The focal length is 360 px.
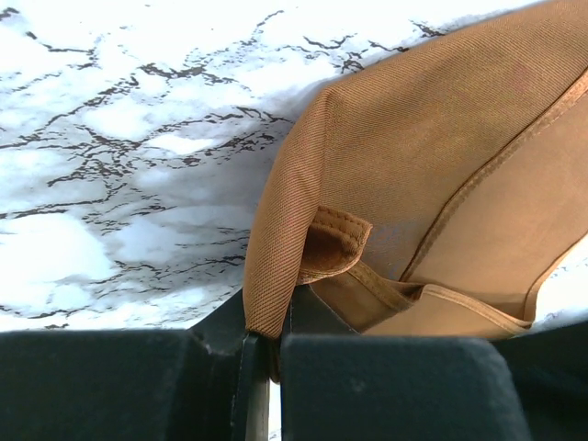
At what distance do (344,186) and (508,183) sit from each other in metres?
0.096

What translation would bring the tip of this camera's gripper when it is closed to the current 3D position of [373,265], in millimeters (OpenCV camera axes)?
(44, 1, 27)

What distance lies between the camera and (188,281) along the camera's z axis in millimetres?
140

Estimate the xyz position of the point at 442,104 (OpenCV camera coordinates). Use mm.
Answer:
(56, -46, 136)

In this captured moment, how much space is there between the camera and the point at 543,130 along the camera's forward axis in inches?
6.40

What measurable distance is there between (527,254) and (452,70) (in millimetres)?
167

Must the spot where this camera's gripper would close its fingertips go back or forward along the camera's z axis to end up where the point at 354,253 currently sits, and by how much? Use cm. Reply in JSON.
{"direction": "back", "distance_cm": 2.4}

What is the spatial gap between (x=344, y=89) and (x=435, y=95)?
40mm

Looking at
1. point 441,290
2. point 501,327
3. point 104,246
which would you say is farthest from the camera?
point 501,327

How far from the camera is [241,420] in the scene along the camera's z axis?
0.198 ft

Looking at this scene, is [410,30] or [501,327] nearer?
[410,30]

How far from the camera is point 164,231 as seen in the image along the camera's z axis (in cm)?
12.2

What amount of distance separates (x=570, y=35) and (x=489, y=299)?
0.578ft

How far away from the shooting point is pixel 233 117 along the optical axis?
0.361ft

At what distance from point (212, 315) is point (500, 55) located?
135 mm

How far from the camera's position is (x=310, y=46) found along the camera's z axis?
108 millimetres

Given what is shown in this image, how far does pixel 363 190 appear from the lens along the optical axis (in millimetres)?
146

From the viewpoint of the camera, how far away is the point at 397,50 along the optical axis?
120 millimetres

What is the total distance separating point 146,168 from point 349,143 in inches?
2.73

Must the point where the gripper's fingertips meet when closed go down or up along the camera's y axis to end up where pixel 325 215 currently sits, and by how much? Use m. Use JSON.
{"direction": "up", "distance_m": 0.022}

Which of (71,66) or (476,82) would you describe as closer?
(71,66)

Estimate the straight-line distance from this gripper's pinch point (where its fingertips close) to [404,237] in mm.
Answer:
65

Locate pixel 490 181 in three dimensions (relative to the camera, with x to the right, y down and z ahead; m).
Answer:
(0.094, -0.021, 0.173)

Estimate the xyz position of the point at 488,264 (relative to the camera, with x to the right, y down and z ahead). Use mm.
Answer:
(120, 25, 224)

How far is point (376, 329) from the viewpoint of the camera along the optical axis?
0.200 m

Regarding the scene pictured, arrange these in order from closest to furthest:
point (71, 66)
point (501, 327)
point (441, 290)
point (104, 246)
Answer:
point (71, 66) < point (104, 246) < point (441, 290) < point (501, 327)

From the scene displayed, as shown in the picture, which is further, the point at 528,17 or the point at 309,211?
the point at 528,17
